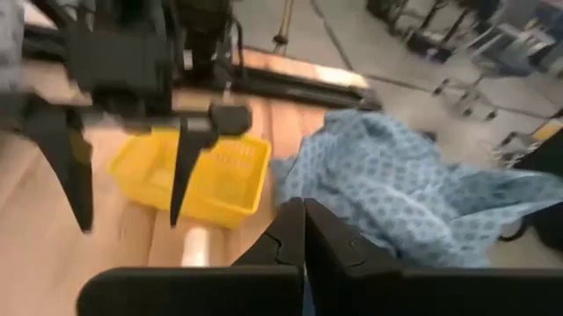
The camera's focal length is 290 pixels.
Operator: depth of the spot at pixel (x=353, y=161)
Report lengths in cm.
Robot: 34.6 cm
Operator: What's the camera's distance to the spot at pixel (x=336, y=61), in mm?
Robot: 2862 mm
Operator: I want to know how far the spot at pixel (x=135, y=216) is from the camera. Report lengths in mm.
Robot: 304 mm
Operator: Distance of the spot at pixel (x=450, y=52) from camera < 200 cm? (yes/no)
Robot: No
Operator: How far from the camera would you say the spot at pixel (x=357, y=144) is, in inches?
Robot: 14.9 in
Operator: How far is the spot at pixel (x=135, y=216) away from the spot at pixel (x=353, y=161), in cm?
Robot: 25.3 cm
